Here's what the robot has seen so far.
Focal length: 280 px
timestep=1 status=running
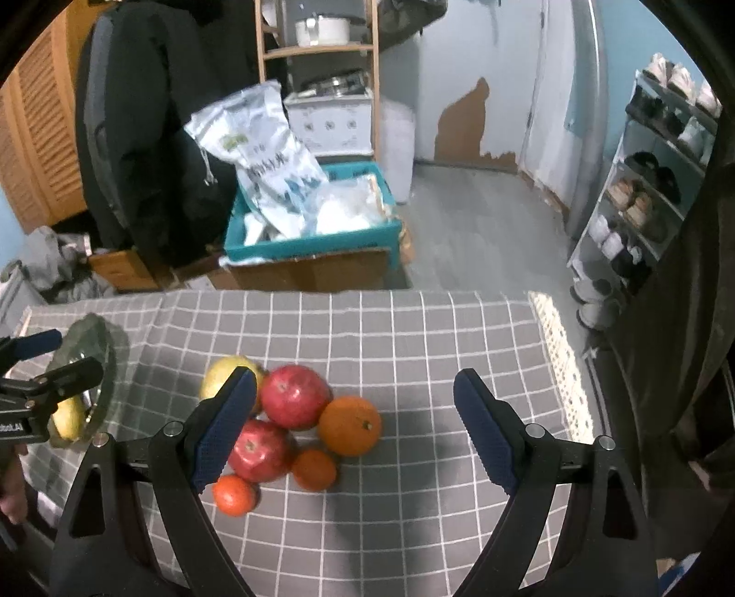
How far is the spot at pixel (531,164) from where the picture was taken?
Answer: About 1.343m
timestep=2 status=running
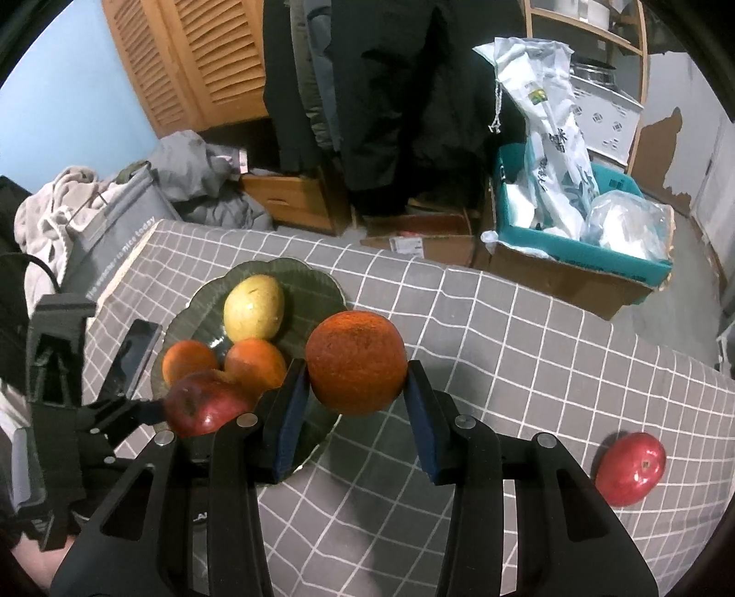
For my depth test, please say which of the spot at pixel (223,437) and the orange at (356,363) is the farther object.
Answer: The orange at (356,363)
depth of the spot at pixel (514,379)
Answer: About 0.220m
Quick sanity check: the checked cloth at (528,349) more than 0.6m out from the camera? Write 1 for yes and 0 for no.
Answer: 0
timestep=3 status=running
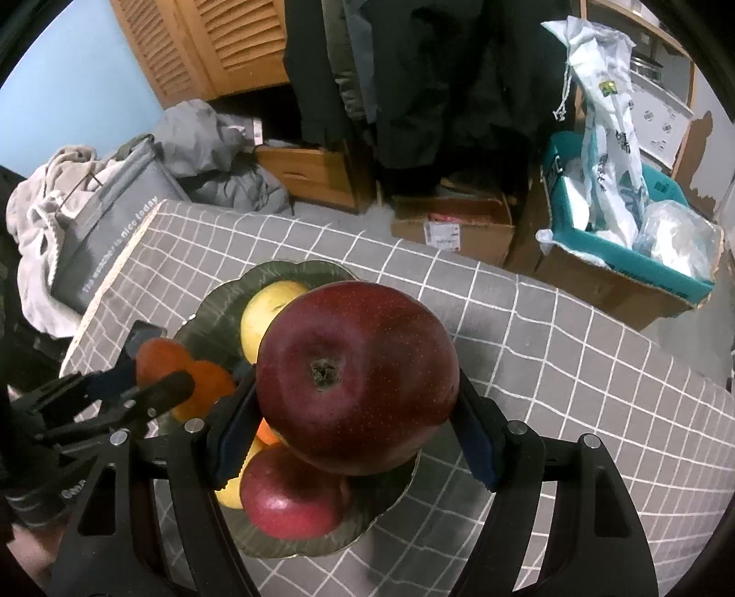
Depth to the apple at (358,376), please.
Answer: About 0.076m
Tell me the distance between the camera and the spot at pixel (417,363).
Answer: About 0.080m
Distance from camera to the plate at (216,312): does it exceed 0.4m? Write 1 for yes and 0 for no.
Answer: 0
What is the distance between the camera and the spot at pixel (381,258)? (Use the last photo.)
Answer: About 0.265m
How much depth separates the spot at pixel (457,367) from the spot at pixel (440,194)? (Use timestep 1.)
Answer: About 0.947m
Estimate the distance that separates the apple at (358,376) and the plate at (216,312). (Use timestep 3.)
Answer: About 0.224m
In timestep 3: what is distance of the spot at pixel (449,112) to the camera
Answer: About 0.387m
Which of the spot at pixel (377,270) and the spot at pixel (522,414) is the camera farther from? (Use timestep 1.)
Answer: The spot at pixel (377,270)
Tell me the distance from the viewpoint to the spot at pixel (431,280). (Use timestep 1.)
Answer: About 0.912m
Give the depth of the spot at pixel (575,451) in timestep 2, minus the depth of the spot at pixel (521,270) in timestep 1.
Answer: -0.763m
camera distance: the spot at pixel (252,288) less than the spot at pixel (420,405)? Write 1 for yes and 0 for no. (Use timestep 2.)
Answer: 0
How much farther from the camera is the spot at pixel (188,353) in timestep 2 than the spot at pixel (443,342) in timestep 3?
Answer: 0.165m
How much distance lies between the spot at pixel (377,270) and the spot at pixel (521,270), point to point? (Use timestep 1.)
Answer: About 0.667m
